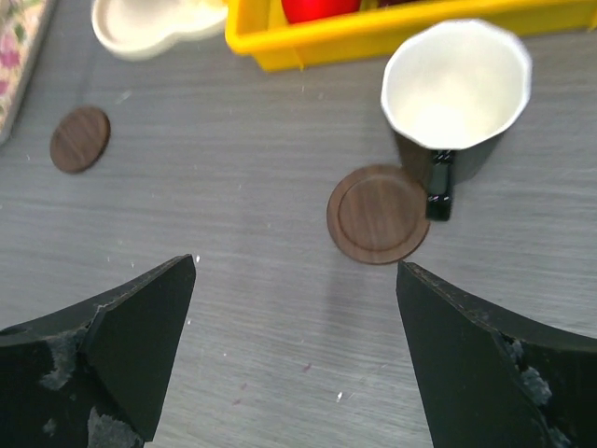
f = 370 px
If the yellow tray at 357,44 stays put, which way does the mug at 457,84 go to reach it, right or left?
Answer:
Left.
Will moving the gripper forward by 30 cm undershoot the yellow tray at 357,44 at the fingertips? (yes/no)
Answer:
No.
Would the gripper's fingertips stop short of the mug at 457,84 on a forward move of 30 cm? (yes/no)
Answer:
No.
